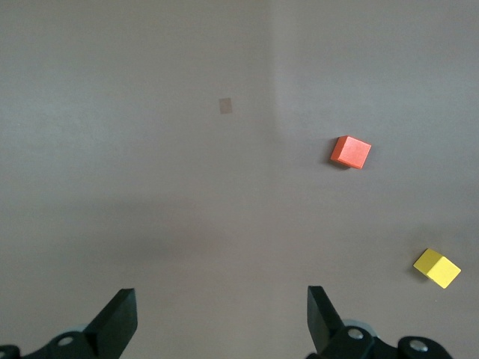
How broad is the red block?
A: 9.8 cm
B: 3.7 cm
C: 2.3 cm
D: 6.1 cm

D

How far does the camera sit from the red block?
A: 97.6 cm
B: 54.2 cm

B

